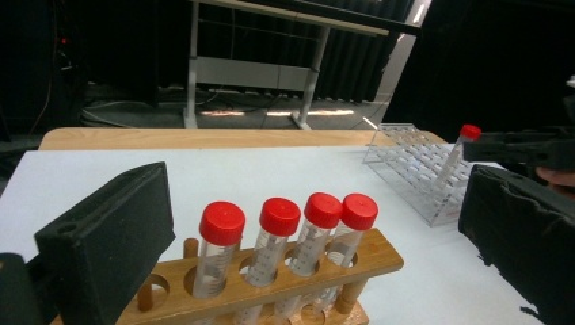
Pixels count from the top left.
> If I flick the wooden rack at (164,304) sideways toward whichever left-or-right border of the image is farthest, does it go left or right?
right
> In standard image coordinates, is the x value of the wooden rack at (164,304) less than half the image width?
yes
